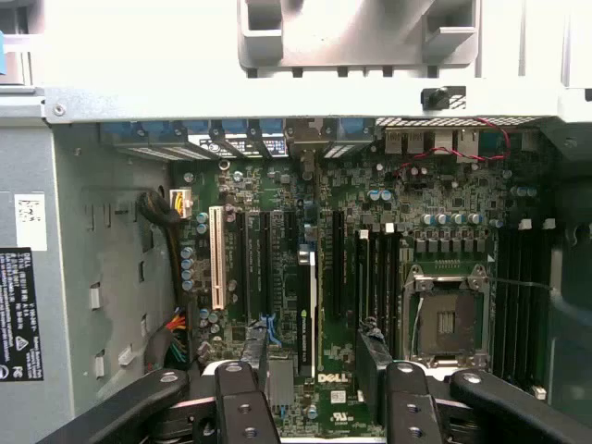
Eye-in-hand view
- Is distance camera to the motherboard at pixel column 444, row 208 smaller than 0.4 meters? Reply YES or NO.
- YES
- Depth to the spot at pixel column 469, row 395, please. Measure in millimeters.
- Depth: 91 millimeters.
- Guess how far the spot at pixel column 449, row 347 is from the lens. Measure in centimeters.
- The depth is 32.0 centimeters.
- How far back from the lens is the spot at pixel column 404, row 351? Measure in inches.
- I'd estimate 12.6 inches.
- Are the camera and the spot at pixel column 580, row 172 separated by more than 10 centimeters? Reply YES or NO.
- YES
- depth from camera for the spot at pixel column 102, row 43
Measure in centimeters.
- Close to 31.2 centimeters.
